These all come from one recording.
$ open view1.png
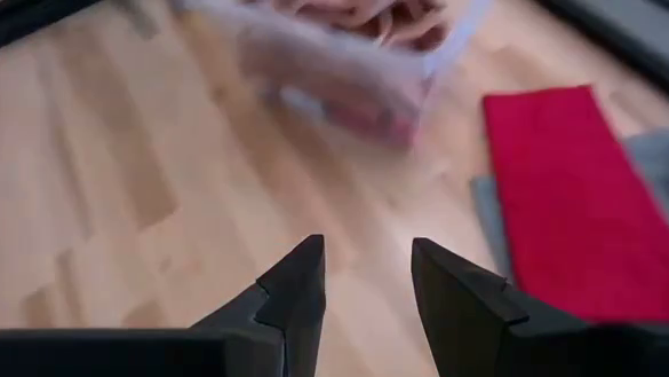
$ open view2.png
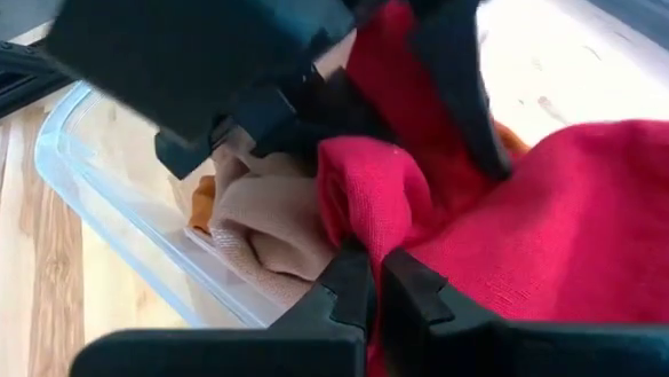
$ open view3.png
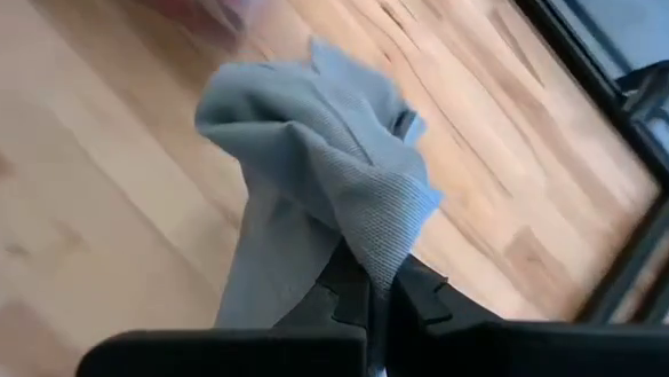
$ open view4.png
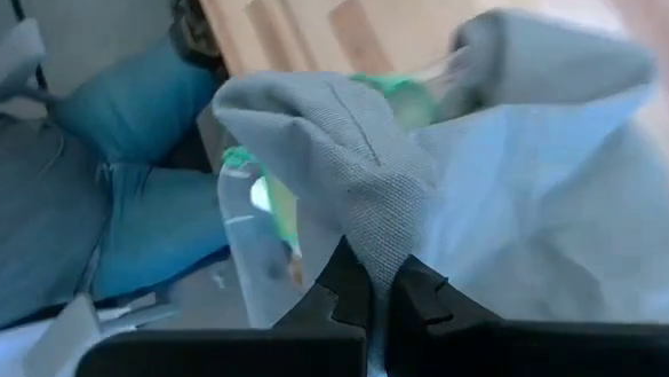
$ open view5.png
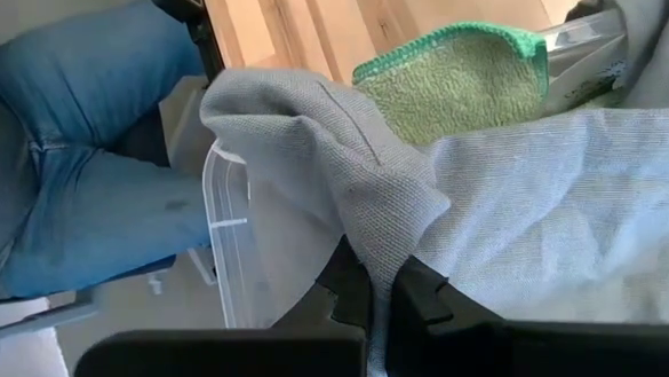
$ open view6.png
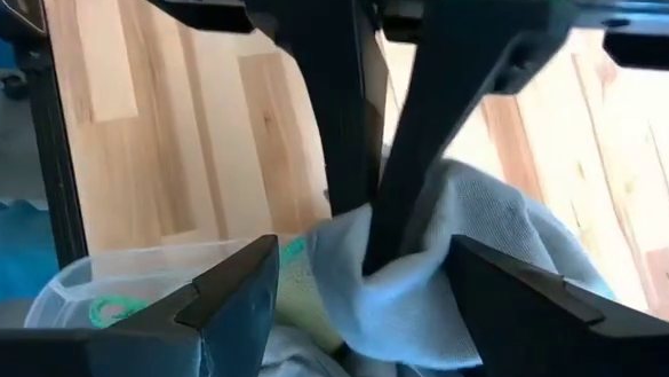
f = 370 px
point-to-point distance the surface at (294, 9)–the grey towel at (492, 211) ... 79 mm.
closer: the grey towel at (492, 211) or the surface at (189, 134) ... The grey towel at (492, 211).
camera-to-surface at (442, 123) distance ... 91 mm.
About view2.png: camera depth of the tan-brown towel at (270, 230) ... 137 mm.
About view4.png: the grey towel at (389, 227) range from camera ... 90 mm.
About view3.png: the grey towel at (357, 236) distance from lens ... 89 mm.
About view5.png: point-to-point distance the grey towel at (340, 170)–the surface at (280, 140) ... 23 mm.
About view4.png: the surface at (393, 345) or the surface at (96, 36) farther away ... The surface at (96, 36).
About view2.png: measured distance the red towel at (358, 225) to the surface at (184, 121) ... 51 mm.
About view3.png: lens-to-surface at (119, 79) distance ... 300 mm.
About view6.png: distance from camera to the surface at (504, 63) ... 92 mm.
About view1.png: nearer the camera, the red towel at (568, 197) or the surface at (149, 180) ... The red towel at (568, 197).
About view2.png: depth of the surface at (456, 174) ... 155 mm.
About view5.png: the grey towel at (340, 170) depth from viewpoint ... 95 mm.
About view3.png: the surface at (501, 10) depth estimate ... 426 mm.
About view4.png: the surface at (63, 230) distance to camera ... 729 mm.
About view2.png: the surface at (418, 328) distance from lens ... 63 mm.
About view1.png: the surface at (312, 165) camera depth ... 394 mm.
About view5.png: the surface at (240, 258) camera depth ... 204 mm.
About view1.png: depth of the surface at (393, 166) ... 380 mm.
